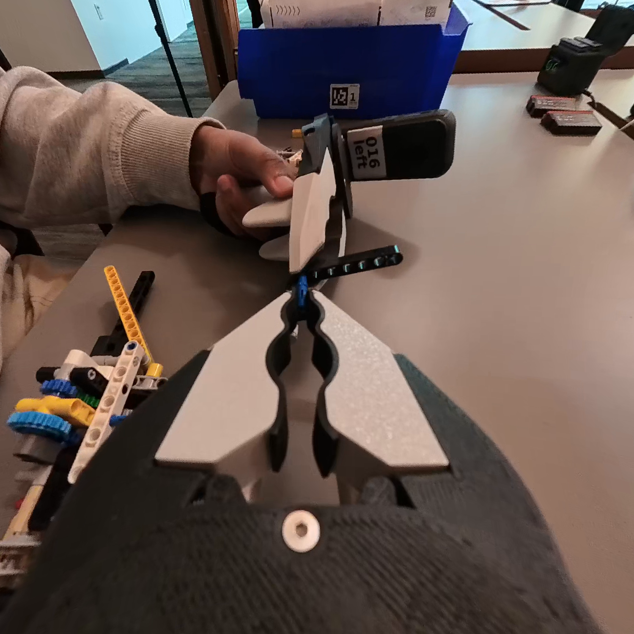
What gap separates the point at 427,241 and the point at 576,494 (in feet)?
0.660

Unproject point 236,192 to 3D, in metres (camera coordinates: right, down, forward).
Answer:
(-0.062, -0.094, 0.230)

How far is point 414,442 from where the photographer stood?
0.069 metres

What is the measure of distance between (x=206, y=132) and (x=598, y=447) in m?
0.331

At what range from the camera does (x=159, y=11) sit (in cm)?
390.7

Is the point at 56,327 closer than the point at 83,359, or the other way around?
the point at 83,359

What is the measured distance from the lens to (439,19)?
36.0 cm

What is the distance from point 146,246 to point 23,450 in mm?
208

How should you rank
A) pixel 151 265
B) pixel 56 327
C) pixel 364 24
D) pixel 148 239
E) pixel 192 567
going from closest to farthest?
pixel 192 567 < pixel 56 327 < pixel 151 265 < pixel 148 239 < pixel 364 24

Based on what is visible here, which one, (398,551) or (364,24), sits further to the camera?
(364,24)

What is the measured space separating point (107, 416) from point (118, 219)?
0.242 metres

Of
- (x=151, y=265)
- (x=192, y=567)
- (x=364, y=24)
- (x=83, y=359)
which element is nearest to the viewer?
(x=192, y=567)

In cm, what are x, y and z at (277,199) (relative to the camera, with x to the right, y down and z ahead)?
(-2.7, -7.8, 20.2)

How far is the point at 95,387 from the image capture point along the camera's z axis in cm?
14.2

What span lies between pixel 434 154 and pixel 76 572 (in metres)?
0.282

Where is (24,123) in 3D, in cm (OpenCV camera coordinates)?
(-25.1, -16.6, 25.1)

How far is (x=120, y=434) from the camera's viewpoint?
67mm

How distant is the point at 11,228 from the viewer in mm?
361

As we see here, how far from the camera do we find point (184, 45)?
406.1cm

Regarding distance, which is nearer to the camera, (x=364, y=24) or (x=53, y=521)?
(x=53, y=521)

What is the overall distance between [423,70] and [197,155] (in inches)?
12.94

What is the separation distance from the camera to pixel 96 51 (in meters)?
3.011

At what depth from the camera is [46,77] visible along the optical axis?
279 mm
